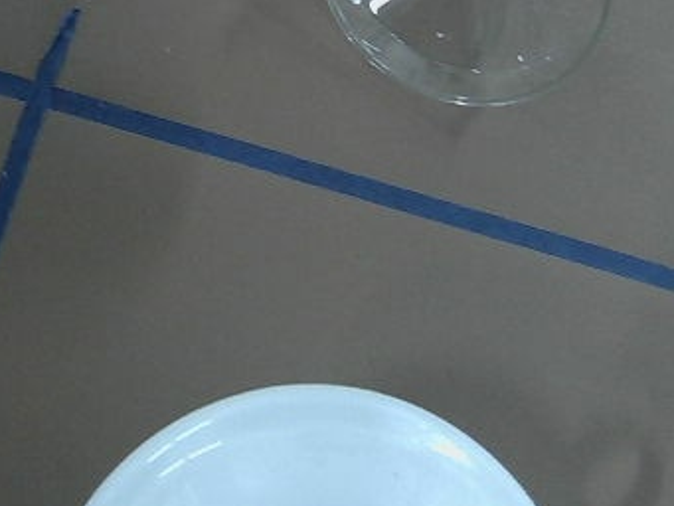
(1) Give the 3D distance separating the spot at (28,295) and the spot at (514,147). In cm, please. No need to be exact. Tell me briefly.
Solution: As the crow flies, the spot at (28,295) to the spot at (514,147) is 22 centimeters.
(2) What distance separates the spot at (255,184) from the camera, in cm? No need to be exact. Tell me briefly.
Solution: The spot at (255,184) appears at a camera distance of 38 centimeters.
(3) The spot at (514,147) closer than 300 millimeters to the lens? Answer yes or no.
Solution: No.
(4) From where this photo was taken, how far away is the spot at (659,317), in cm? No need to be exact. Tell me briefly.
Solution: The estimated depth of the spot at (659,317) from the camera is 41 centimeters.
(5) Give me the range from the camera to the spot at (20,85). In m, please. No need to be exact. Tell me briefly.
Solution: The spot at (20,85) lies at roughly 0.37 meters from the camera.
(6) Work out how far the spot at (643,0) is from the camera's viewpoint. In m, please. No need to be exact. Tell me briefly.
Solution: From the lens, the spot at (643,0) is about 0.41 meters away.
